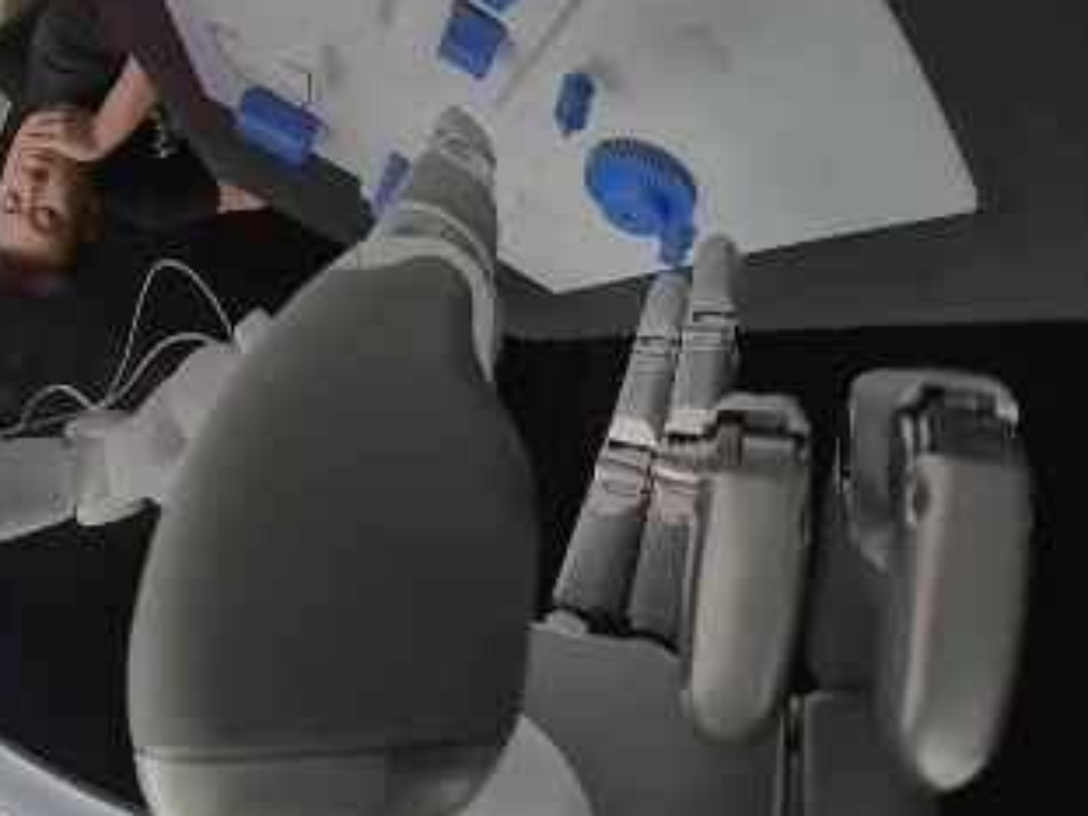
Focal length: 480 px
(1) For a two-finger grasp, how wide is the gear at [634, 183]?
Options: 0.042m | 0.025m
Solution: 0.042m
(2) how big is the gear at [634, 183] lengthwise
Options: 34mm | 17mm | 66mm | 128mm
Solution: 66mm
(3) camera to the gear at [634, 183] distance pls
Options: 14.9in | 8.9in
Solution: 8.9in
